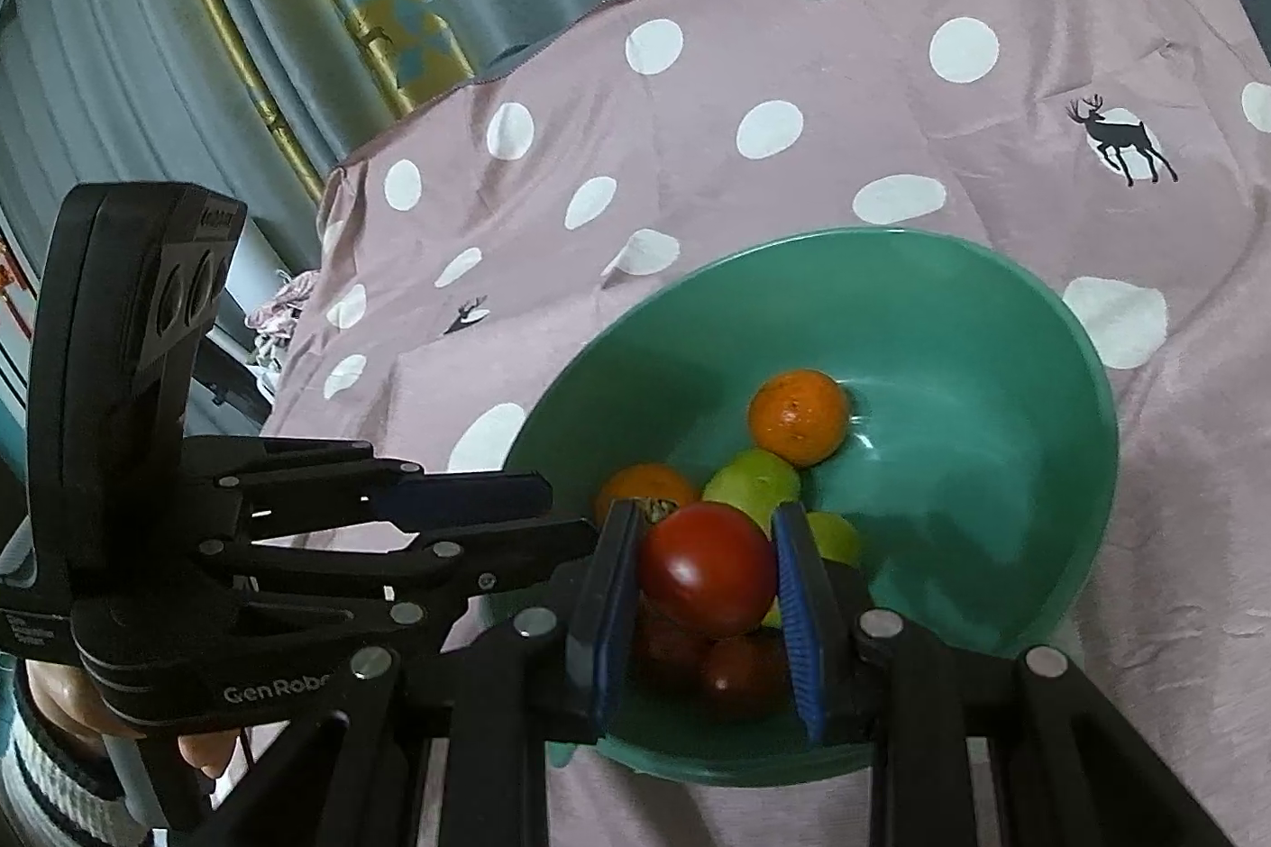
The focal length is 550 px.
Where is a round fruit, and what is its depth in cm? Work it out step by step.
Pixel: (797, 410)
Edges: (756, 393), (843, 436)
Span in the image = √((843 − 756)² + (436 − 393)²) = 97 px
Physical span ≈ 4.1 cm
Depth = focal length × physical span / span in the image = 550 × 4.1 / 97 = 23.2 cm
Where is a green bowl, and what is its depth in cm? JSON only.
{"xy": [972, 475], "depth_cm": 19.6}
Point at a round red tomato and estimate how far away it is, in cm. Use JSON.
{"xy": [707, 564], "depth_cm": 10.1}
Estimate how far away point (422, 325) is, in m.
0.538
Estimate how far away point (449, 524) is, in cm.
15.6
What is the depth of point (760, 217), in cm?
40.9
